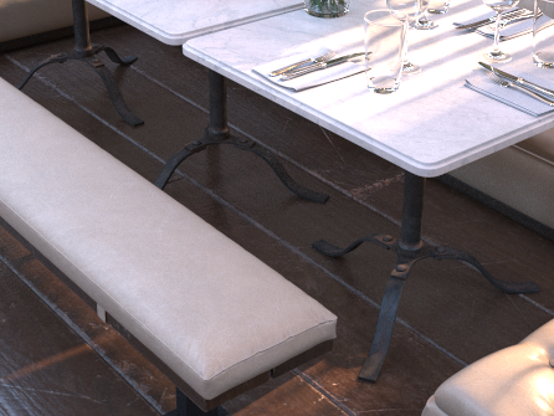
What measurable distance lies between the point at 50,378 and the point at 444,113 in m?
1.08

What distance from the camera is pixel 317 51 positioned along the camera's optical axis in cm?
244

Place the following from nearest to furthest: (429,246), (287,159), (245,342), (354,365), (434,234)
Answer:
(245,342)
(354,365)
(429,246)
(434,234)
(287,159)

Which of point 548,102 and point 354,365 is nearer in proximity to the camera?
point 548,102

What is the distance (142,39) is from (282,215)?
1492 millimetres

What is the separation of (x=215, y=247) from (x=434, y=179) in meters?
1.26

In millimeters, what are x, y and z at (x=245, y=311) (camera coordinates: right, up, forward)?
(-59, -191, 2060)

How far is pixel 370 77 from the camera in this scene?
7.35 feet

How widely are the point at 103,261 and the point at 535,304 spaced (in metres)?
1.16

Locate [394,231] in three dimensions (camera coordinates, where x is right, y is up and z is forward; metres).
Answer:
(0.33, -0.07, 3.08)

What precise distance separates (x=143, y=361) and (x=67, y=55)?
62.8 inches

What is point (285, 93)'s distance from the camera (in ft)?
7.39

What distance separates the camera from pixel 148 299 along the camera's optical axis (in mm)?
2096

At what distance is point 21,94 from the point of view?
115 inches

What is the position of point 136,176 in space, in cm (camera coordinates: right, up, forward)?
(-32, 7, 252)

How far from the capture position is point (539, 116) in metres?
2.16

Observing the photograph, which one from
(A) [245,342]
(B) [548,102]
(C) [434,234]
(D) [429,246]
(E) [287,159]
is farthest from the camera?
(E) [287,159]

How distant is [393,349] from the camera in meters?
2.61

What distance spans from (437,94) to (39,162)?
0.95 meters

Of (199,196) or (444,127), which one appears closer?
(444,127)

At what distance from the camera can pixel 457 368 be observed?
2.55 m

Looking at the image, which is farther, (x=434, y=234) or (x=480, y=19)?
(x=434, y=234)

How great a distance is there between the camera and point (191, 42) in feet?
8.19
